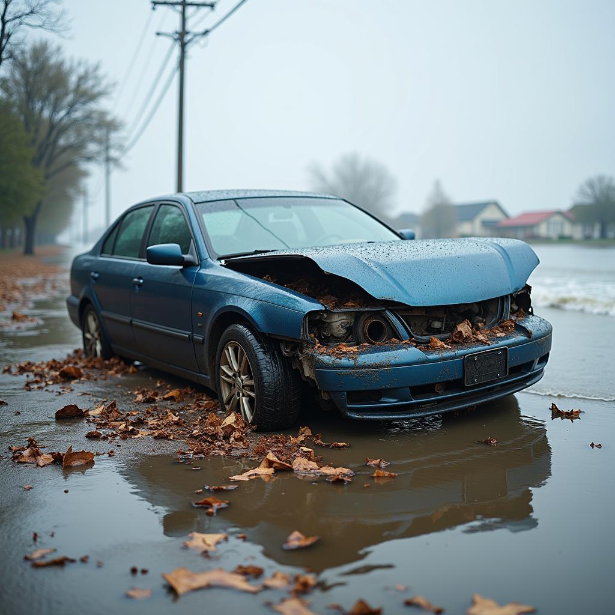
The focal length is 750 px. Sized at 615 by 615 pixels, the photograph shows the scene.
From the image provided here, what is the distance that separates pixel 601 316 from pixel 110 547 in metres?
9.35

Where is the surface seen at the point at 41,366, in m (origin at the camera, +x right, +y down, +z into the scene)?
(-2.53, 0.56, 7.14)

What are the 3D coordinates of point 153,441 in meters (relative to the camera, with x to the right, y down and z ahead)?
(-0.92, 0.80, 4.49)

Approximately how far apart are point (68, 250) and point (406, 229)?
6641 centimetres

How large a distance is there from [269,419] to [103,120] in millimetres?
46257

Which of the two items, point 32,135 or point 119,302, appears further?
point 32,135

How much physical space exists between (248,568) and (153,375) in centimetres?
425

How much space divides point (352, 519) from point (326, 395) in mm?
1165

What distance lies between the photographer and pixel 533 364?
15.9ft

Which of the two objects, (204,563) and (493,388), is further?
(493,388)

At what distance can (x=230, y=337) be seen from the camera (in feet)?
15.4

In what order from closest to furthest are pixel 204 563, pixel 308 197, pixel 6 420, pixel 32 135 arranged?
1. pixel 204 563
2. pixel 6 420
3. pixel 308 197
4. pixel 32 135

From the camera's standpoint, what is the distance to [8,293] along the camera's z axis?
1678 centimetres

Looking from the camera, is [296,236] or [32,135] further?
[32,135]

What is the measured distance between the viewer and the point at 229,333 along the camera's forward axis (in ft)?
15.4

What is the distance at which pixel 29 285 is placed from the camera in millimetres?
20156

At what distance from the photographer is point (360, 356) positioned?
4.12 meters

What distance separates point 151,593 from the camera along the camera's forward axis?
8.29 feet

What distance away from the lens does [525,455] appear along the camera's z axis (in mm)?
4020

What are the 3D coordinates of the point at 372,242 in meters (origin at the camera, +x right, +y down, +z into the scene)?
(0.46, -0.46, 5.32)

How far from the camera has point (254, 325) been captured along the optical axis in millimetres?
4469

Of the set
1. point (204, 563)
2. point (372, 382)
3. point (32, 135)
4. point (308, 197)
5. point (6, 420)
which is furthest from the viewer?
point (32, 135)

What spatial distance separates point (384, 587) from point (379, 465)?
1371 mm
